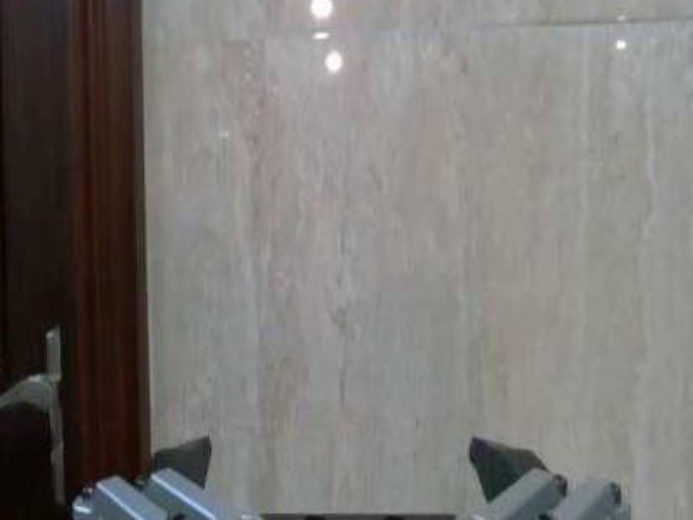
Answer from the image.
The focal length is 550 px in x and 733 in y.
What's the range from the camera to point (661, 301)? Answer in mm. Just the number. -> 400
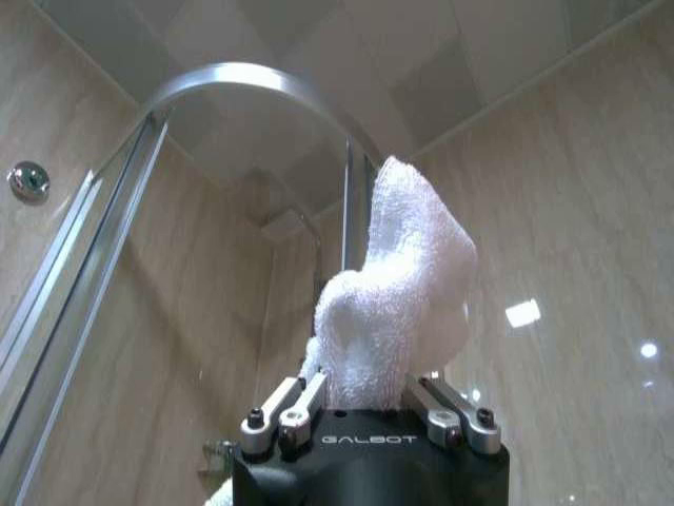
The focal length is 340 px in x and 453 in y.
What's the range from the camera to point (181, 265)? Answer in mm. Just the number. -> 1401
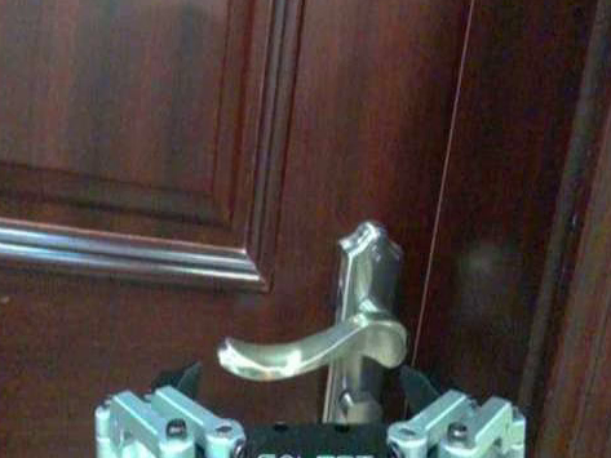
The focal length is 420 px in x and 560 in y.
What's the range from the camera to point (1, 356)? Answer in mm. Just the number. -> 244
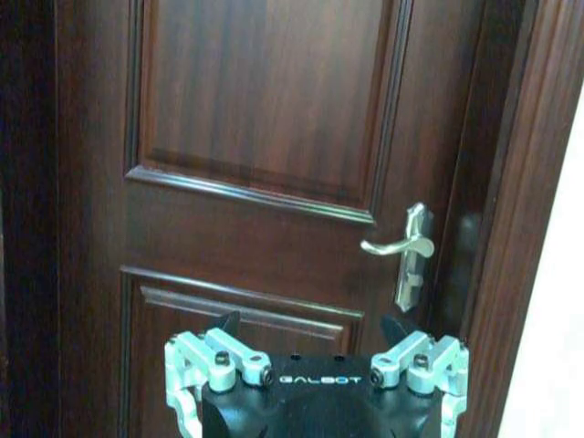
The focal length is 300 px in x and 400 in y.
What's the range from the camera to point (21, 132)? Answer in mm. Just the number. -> 434
